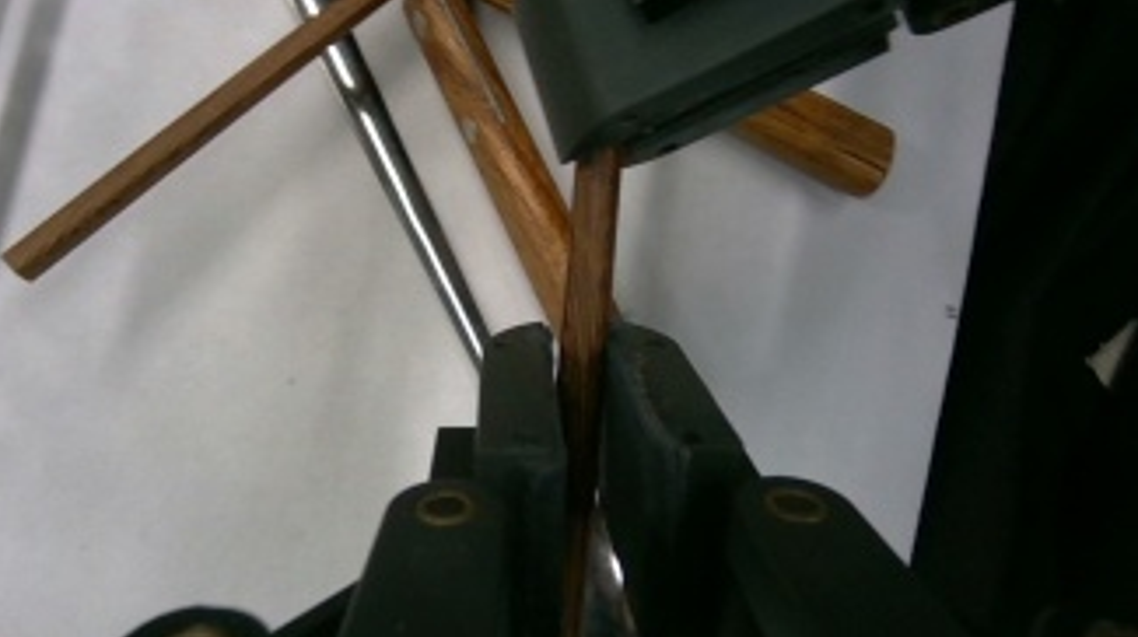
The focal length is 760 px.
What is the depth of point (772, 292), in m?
0.17
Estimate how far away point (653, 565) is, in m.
0.08
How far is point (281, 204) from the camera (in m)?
0.17
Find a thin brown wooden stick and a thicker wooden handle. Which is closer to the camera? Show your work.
Thin brown wooden stick: at (110, 194), depth ≈ 14.1 cm
Thicker wooden handle: at (442, 19), depth ≈ 16.2 cm
Depths: 14.1 < 16.2
Answer: thin brown wooden stick
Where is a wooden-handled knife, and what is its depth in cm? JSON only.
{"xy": [807, 131], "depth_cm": 16.2}
